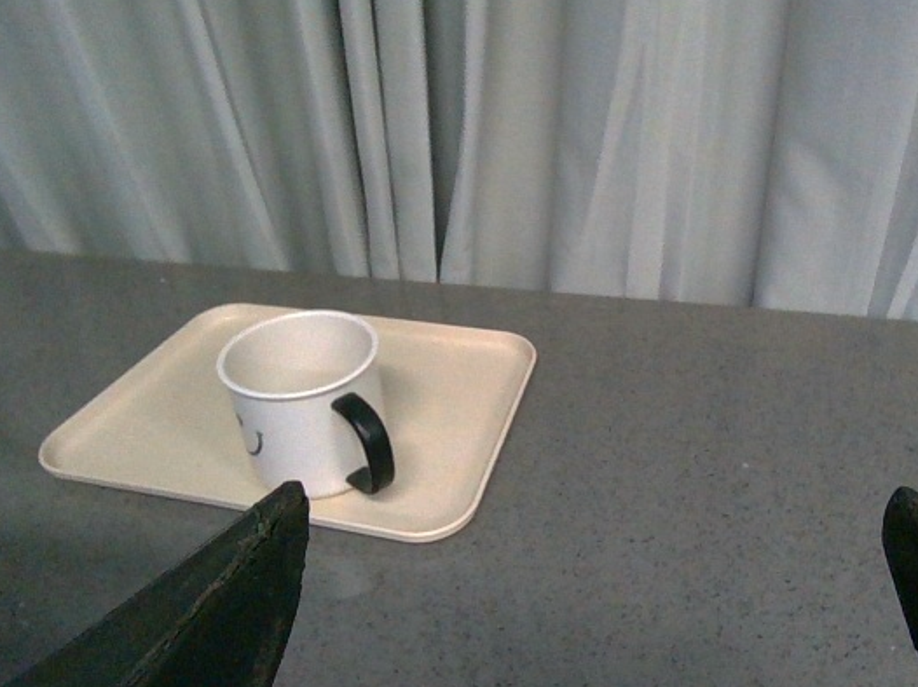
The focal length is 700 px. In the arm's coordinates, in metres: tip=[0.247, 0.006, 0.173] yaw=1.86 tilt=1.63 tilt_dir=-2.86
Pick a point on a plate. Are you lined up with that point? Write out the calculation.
Plate: pixel (454, 396)
Going straight down, the gripper lands: below the picture
Gap right in the picture ≈ -0.077 m
Gap up in the picture ≈ 0.370 m
Picture right, in the arm's axes = (cos(yaw), sin(yaw)) = (cos(1.86), sin(1.86)) = (-0.285, 0.958)
Picture up, in the arm's axes = (-sin(yaw), cos(yaw)) = (-0.958, -0.285)
Move = gap right × picture right + gap up × picture up = -0.077 × (-0.285, 0.958) + 0.370 × (-0.958, -0.285) = (-0.333, -0.179) m
Goal = tip + move = (0.247, 0.006) + (-0.333, -0.179) = (-0.086, -0.173) m
Length of the move = √((-0.333)² + (-0.179)²) = 0.378 m
Lined up (within 0.02 m)? 0.378 ≥ 0.02, so no
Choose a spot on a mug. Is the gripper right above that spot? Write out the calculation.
Mug: pixel (297, 400)
Going straight down, the gripper lands: below the picture
Gap right in the picture ≈ -0.143 m
Gap up in the picture ≈ 0.247 m
Picture right, in the arm's axes = (cos(yaw), sin(yaw)) = (cos(1.86), sin(1.86)) = (-0.285, 0.958)
Picture up, in the arm's axes = (-sin(yaw), cos(yaw)) = (-0.958, -0.285)
Move = gap right × picture right + gap up × picture up = -0.143 × (-0.285, 0.958) + 0.247 × (-0.958, -0.285) = (-0.196, -0.207) m
Goal = tip + move = (0.247, 0.006) + (-0.196, -0.207) = (0.051, -0.201) m
Length of the move = √((-0.196)² + (-0.207)²) = 0.285 m
Lined up (within 0.02 m)? 0.285 ≥ 0.02, so no
